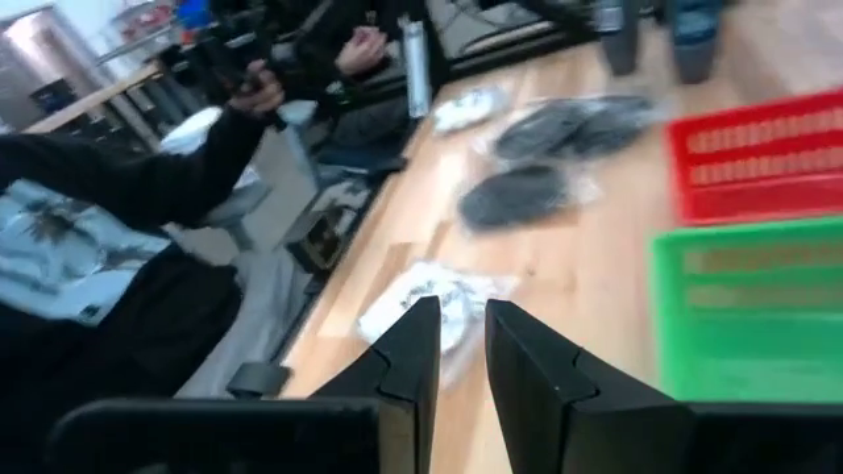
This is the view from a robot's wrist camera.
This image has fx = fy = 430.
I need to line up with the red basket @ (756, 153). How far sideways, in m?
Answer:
0.217 metres right
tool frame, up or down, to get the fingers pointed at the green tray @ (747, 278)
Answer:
Down
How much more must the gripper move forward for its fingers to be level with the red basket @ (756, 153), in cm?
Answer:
About 19.6 centimetres
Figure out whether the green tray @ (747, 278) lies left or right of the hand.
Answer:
Right
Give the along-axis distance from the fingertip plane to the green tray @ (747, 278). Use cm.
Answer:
About 10.6 centimetres
